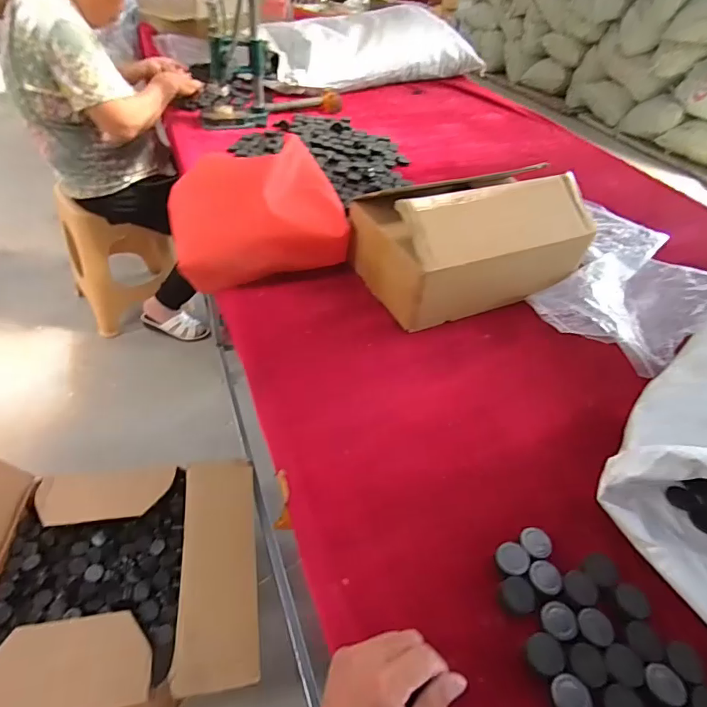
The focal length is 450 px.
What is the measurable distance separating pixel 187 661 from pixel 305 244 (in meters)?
0.81

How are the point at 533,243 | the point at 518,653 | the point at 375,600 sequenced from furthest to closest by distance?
1. the point at 533,243
2. the point at 375,600
3. the point at 518,653

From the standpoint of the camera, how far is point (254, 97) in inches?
55.29

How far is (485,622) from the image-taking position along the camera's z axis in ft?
1.43

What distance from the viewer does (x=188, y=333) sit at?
175.8cm

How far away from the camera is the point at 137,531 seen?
101.1 centimetres

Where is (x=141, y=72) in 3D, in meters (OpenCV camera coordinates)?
(-0.716, -0.949, 1.521)

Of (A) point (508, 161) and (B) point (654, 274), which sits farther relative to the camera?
(A) point (508, 161)

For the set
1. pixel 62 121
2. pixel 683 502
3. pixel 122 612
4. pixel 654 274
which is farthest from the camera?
pixel 62 121

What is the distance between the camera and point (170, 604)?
91.8 cm

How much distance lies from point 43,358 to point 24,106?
0.83 meters

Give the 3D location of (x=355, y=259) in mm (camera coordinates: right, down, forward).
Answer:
(5, -173, 833)

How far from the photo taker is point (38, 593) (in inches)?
35.63

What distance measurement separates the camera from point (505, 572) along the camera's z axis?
0.46 meters

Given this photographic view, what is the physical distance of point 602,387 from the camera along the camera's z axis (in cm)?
68.3

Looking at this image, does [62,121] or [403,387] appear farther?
[62,121]

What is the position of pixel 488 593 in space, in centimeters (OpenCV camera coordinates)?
(13.6, 24.2, 45.5)

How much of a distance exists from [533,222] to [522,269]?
7.8 cm

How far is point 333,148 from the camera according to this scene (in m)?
1.27

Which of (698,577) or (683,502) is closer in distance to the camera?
(698,577)

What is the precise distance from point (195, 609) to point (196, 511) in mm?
214

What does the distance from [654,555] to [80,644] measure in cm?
96.5

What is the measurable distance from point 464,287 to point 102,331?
61.00 inches
